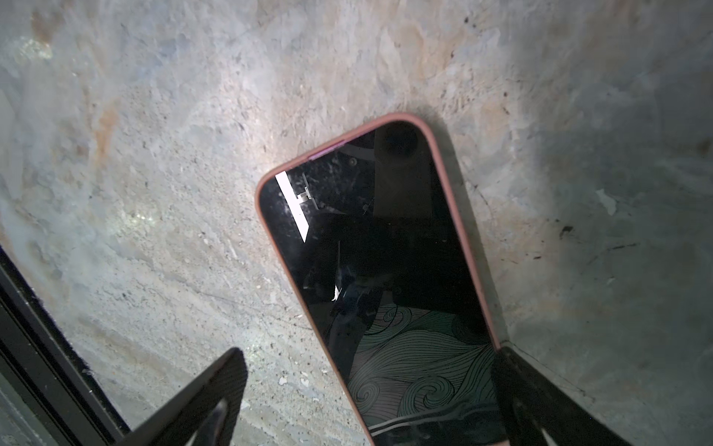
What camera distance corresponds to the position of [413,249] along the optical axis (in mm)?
100

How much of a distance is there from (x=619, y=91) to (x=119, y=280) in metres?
0.23

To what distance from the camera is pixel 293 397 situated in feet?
0.46

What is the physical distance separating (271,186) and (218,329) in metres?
0.09

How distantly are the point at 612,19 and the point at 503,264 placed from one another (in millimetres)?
86

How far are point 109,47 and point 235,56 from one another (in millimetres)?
55

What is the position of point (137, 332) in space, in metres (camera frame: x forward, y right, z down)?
(0.141, -0.129, 0.059)

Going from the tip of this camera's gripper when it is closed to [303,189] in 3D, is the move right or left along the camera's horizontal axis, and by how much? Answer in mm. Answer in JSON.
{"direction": "left", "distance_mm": 23}

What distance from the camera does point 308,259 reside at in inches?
4.18

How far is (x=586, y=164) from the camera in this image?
9.4cm

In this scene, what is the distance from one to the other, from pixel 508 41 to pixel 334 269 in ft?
0.33

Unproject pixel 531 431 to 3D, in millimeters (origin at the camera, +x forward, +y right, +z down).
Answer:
(64, 42, 51)

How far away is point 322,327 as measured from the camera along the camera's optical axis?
114 mm

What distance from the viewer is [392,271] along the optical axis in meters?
0.10

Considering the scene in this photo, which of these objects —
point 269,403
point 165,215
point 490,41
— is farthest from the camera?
point 269,403

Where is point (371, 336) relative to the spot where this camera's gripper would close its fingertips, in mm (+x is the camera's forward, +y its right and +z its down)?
(19, 4, -1)

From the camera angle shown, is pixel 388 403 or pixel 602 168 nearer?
pixel 602 168

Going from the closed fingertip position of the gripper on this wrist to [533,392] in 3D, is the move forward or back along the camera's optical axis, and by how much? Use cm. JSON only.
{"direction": "back", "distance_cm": 2.9}

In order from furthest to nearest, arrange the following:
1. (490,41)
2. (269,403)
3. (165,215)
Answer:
(269,403)
(165,215)
(490,41)

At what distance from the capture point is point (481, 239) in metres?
0.11

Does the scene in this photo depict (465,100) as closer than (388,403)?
Yes

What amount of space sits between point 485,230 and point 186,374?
17.8cm

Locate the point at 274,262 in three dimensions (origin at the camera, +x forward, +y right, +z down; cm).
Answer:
(12.0, -4.4, 1.9)

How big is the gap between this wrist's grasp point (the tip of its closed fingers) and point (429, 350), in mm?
34

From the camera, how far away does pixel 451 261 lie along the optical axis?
0.323ft

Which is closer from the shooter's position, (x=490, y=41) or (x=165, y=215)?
(x=490, y=41)

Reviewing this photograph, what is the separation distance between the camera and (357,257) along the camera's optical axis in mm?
104
